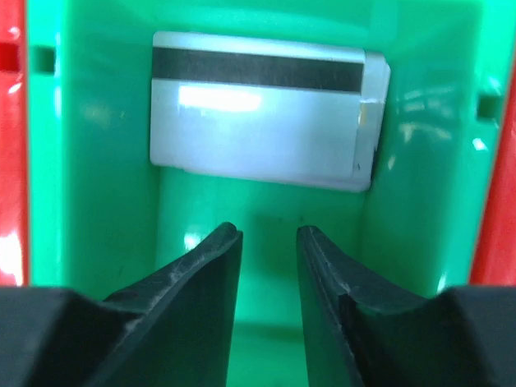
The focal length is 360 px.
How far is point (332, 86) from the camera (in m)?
0.142
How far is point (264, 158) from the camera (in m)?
0.148
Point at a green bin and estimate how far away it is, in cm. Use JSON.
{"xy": [123, 212], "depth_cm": 12.9}
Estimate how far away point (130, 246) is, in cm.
13.9
